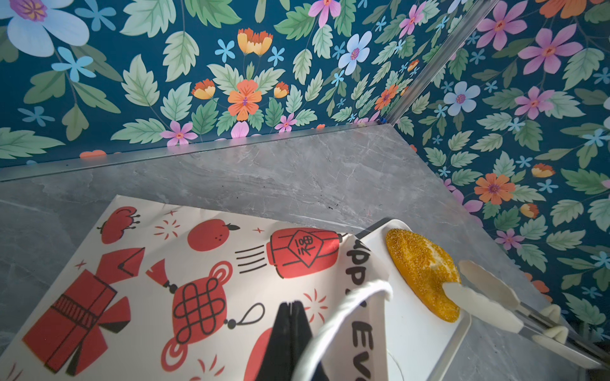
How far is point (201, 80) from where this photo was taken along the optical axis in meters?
0.350

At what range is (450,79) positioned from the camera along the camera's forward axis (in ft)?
2.119

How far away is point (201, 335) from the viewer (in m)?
0.169

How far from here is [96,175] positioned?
31.7 cm

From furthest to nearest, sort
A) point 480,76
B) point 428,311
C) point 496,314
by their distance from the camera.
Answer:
point 480,76 → point 428,311 → point 496,314

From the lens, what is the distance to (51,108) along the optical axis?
0.276 metres

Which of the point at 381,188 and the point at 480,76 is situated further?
the point at 480,76

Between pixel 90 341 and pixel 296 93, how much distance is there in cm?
47.7

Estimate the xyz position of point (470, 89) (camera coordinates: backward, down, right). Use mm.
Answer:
(-613, -281, 514)

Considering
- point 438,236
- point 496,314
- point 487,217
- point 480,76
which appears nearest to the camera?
point 496,314

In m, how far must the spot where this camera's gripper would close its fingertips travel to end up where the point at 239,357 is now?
0.100

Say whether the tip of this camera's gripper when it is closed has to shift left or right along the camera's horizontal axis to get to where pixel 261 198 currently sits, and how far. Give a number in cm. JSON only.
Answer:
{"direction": "left", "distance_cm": 5.8}

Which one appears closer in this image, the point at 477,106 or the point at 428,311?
the point at 428,311

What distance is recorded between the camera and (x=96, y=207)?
294mm

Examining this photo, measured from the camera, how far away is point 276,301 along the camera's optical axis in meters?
0.175

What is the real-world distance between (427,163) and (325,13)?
60.0 cm

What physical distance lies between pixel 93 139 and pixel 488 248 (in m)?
0.896

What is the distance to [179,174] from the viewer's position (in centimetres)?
36.6

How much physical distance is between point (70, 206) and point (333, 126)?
589 mm

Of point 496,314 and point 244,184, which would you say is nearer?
point 496,314

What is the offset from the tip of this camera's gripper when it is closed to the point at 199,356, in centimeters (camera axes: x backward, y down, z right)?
(-6.9, 6.7, -7.0)

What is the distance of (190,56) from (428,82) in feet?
2.338

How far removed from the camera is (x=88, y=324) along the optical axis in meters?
0.186

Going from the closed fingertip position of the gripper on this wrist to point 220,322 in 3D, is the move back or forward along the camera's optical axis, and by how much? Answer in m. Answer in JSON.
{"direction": "forward", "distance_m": 0.078}

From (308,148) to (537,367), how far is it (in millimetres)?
619

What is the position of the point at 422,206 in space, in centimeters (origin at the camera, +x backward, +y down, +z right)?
(-56.6, 3.3, 34.6)

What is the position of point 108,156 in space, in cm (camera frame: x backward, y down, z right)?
(-35.3, -5.7, -30.6)
